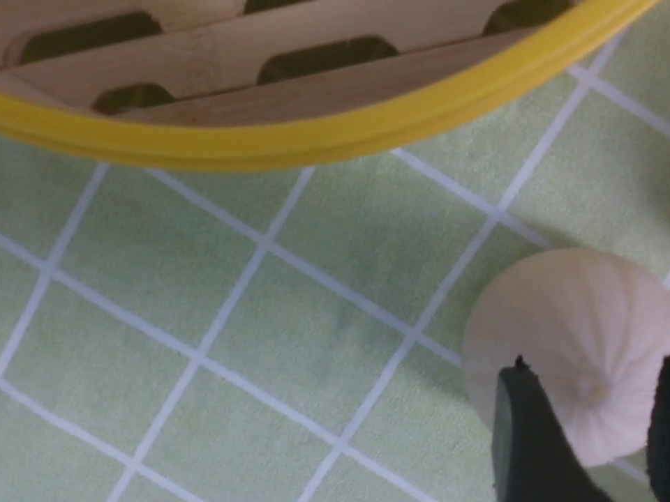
> How far is the surface at (636, 339) from where the picture was taken?
A) 0.132m
B) 0.060m
A
> whats closer to the camera the surface at (432, 63) or the surface at (95, 327)
A) the surface at (432, 63)
B) the surface at (95, 327)
A
> I'd like the distance from the camera to the surface at (639, 50).
A) 0.157m
B) 0.285m
A
> From the camera, how far is the surface at (627, 137)?
A) 0.160m
B) 0.668m
C) 1.363m
D) 0.327m
A
> How far into the scene is the surface at (427, 416), counting from the camera?
A) 0.859m
B) 1.890m
C) 0.391m
D) 0.178m
D
> Is the surface at (460, 104) more than 0.07m from where the picture was taken?
A) No
B) Yes
B
> If you measured straight from the surface at (427, 416) to the surface at (627, 137) with a ruler, what would you get?
A) 0.043m
B) 0.020m
C) 0.091m
C
